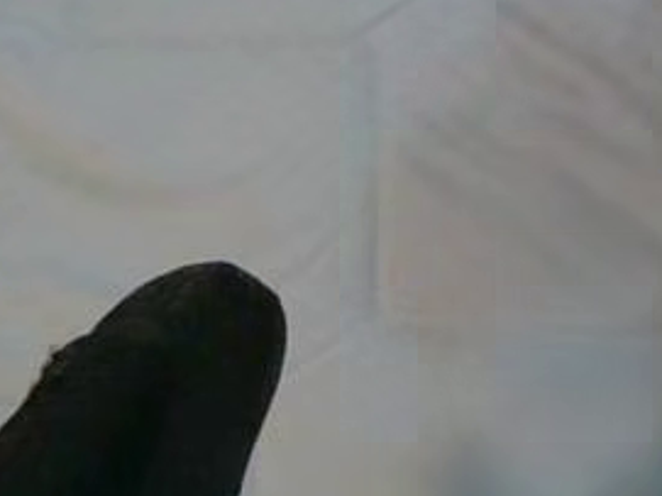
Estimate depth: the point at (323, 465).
24.4 cm
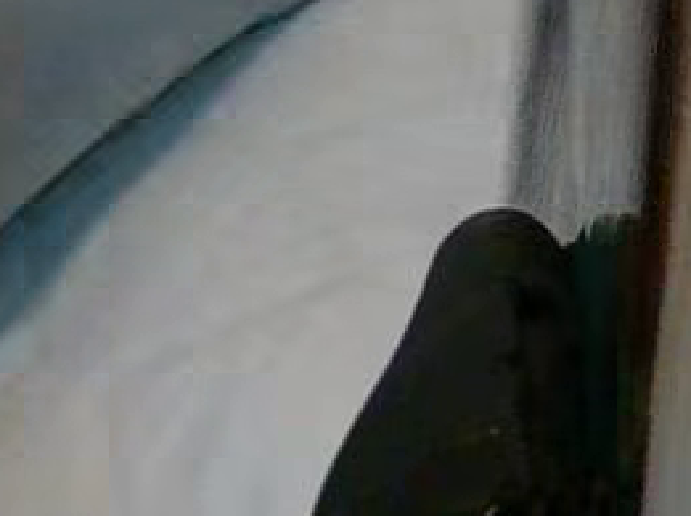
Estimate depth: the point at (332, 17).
51.6 cm
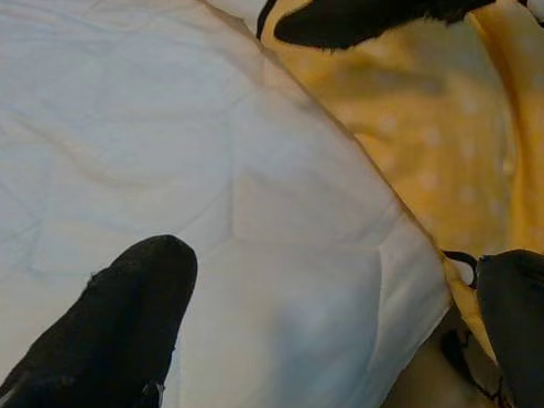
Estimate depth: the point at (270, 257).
26.2 cm
